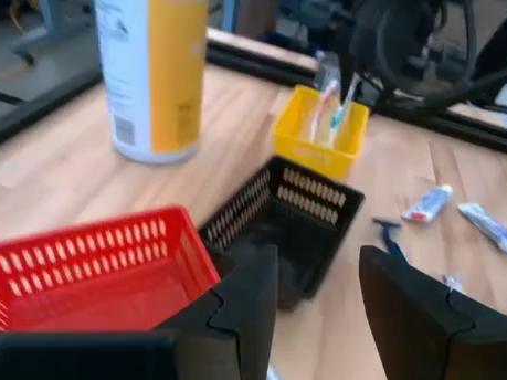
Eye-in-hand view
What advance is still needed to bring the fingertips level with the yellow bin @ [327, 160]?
~0.339 metres.
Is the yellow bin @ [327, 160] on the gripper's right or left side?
Right.
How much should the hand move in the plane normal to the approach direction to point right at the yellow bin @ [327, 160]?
Right 0.038 metres, down 0.048 metres.
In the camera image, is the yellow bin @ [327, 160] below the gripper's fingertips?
No.
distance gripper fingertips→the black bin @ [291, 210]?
~0.311 metres.
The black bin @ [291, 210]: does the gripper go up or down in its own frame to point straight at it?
Down.
